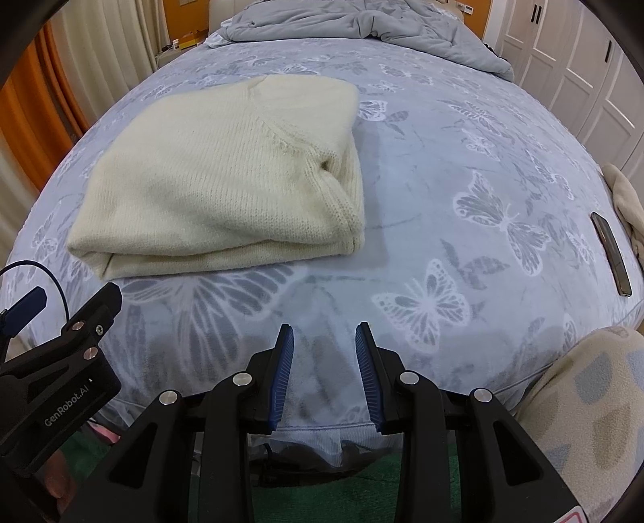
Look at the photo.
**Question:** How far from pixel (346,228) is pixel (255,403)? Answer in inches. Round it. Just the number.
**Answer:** 4

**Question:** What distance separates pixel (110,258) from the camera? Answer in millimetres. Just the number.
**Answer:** 156

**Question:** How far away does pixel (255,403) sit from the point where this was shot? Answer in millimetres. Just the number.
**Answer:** 68

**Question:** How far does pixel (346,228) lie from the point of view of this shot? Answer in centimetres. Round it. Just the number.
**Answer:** 13

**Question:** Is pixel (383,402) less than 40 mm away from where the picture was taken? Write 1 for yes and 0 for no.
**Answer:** 0

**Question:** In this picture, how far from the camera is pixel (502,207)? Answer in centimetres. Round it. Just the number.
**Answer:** 22

